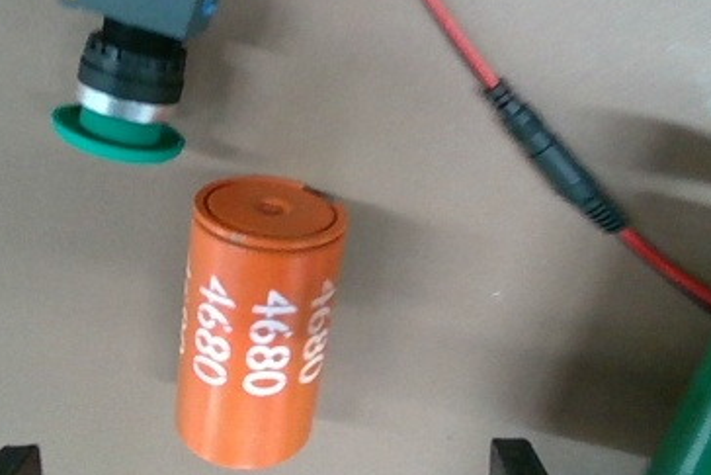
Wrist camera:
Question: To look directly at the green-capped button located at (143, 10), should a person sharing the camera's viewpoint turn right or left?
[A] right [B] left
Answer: [B] left

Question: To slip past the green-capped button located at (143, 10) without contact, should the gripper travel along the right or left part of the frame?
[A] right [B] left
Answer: [A] right

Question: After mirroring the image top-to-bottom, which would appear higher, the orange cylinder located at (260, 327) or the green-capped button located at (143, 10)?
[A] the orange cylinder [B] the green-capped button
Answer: [A] the orange cylinder

